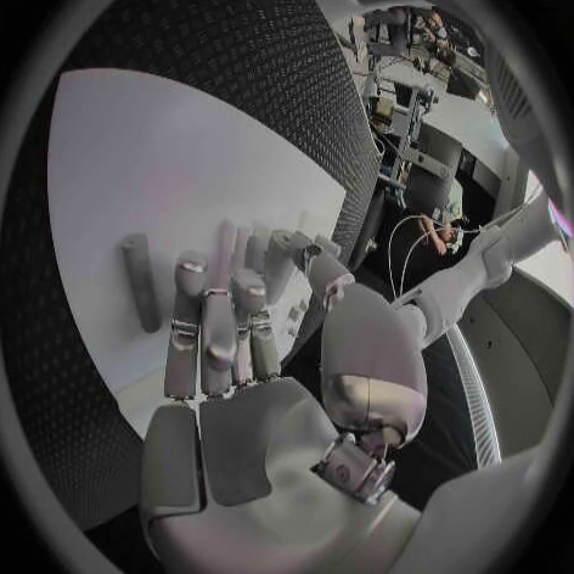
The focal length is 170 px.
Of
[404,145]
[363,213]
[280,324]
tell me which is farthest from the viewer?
[404,145]

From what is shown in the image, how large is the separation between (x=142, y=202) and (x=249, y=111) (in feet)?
0.284

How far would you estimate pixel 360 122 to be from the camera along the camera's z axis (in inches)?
8.87

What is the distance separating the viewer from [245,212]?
0.125 metres

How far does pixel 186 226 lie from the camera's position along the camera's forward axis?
0.295ft

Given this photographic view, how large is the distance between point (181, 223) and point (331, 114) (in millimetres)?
201

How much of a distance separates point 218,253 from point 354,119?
27.6cm

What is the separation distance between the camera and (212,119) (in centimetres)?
7.1

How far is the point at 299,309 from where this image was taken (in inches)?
12.63

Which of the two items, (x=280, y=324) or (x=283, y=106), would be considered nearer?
(x=283, y=106)

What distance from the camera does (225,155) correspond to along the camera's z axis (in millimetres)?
89

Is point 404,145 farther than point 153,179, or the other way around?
point 404,145

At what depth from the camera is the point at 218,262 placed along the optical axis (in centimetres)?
12.4

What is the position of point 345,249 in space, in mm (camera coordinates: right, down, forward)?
(200, -100, 529)

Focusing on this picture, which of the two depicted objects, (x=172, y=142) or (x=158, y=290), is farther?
(x=158, y=290)

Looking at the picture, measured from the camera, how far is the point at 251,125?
0.301 ft

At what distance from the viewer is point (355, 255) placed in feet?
4.432

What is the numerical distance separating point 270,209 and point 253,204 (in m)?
0.023

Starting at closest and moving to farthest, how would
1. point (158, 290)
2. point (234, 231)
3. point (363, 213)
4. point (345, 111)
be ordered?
point (158, 290) < point (234, 231) < point (345, 111) < point (363, 213)

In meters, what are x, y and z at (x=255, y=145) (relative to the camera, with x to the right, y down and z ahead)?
(-0.023, -0.085, 0.103)

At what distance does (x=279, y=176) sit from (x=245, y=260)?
0.228 feet

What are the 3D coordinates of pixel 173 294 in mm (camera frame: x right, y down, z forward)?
(-82, 5, 100)

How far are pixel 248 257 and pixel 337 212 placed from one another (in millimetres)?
231
